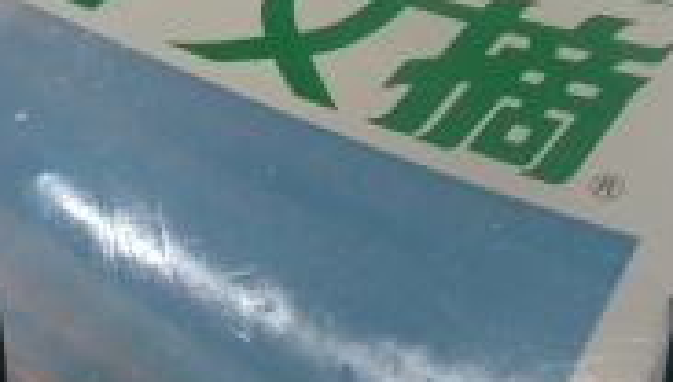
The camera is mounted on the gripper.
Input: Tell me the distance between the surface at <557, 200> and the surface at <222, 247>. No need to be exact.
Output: ~5 centimetres
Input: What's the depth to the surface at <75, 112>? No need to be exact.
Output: Depth: 13 centimetres.
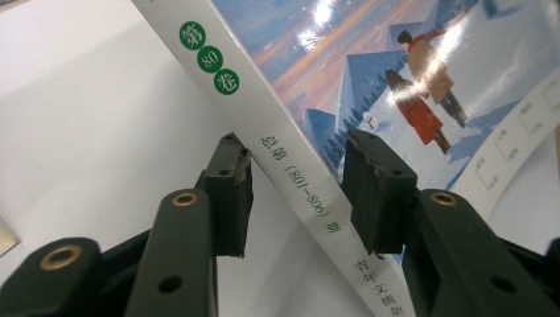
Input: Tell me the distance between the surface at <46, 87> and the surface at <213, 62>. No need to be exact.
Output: ~22 centimetres
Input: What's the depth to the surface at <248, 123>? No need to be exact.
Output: Depth: 9 centimetres.
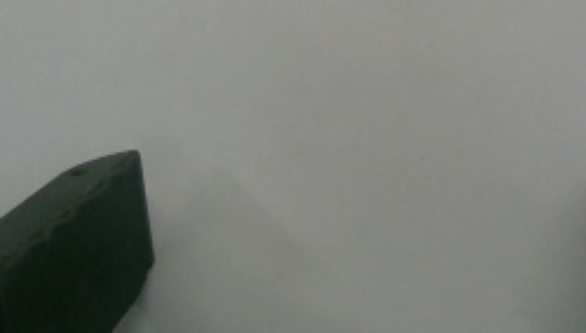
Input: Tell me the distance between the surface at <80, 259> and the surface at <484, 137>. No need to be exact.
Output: ~8 centimetres
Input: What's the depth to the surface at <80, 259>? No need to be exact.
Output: Depth: 7 centimetres.
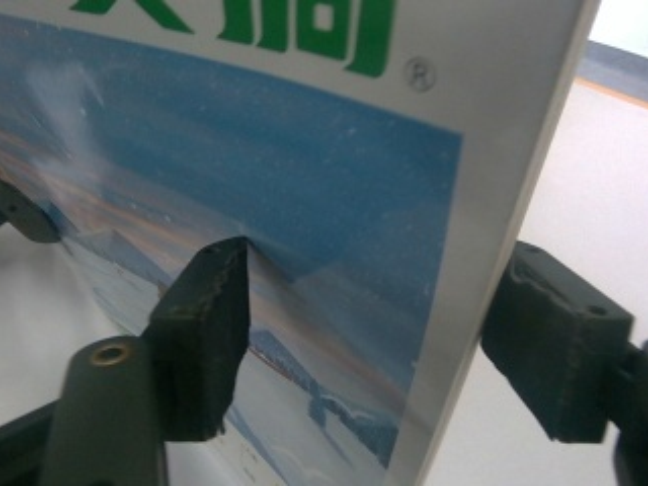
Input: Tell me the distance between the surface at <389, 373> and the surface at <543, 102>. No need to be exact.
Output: ~6 centimetres
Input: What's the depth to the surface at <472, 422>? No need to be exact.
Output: Depth: 20 centimetres.
